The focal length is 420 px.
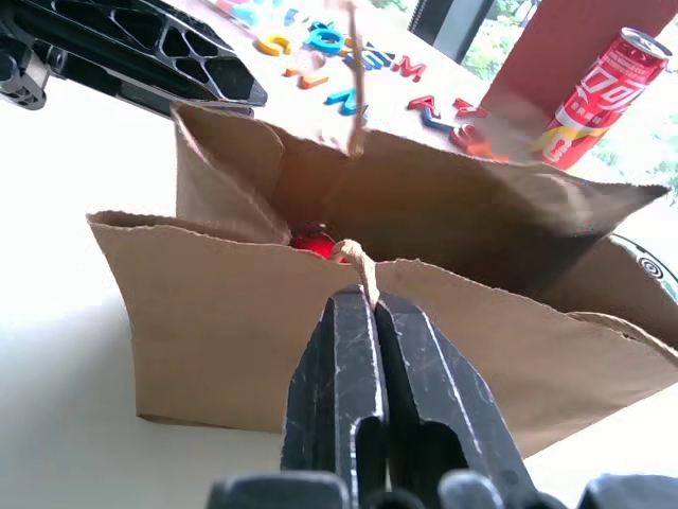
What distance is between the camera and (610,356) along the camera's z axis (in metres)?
0.142

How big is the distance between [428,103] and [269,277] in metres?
0.423

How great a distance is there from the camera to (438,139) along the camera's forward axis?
1.413ft

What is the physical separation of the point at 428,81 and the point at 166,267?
490mm

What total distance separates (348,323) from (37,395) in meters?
0.178

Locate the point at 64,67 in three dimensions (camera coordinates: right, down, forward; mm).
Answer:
(-88, -62, 134)

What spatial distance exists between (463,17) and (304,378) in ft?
2.944

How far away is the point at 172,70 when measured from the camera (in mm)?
131

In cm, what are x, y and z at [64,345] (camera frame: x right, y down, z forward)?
(-12.9, 4.2, 19.6)

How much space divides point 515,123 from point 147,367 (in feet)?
1.595

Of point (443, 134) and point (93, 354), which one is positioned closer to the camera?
point (93, 354)

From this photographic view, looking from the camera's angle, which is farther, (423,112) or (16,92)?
(423,112)

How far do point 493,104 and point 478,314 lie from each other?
44.7 cm

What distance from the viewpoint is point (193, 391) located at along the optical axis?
154 millimetres

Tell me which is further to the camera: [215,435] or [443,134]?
[443,134]

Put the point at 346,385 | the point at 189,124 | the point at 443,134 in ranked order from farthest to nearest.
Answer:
1. the point at 443,134
2. the point at 189,124
3. the point at 346,385

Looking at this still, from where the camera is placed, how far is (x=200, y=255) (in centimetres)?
10.3

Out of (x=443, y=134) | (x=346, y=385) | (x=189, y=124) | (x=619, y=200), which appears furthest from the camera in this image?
(x=443, y=134)

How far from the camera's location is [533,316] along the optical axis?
0.414ft

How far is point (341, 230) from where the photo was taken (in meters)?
0.210

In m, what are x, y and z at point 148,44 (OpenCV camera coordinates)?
(-0.059, -0.067, 0.129)

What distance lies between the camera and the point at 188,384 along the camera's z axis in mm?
150

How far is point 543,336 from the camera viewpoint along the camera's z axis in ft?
0.438
